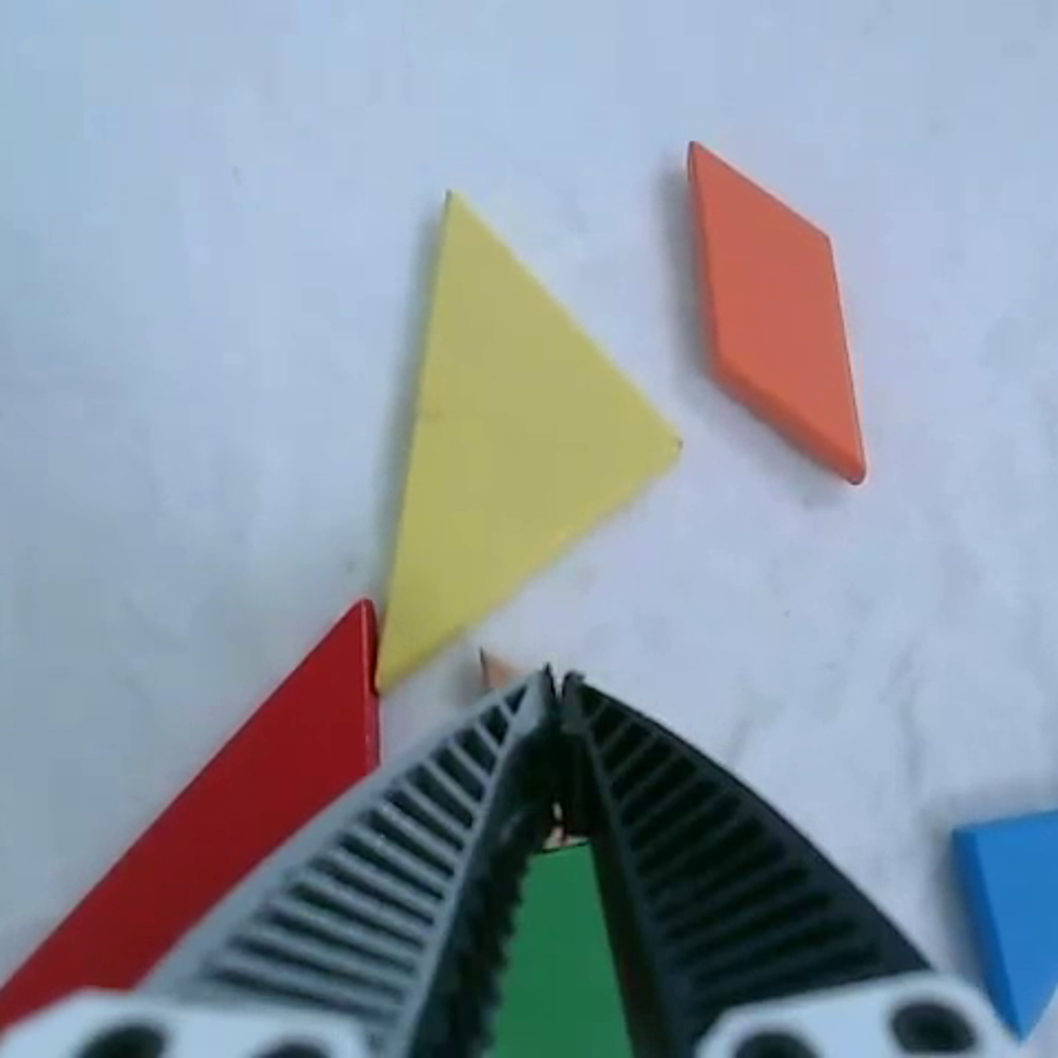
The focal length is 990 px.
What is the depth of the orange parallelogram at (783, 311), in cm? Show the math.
Actual size: about 2.6 cm
Opposite edges: (705, 324), (842, 302)
Size in the image = sqrt((842 - 705)^2 + (324 - 302)^2) = 139 px
Depth = focal length * actual size / size in the image = 990 * 2.6 / 139 = 18.5 cm
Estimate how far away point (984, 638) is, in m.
0.17
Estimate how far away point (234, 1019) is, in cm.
7.3
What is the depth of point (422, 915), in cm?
8.8
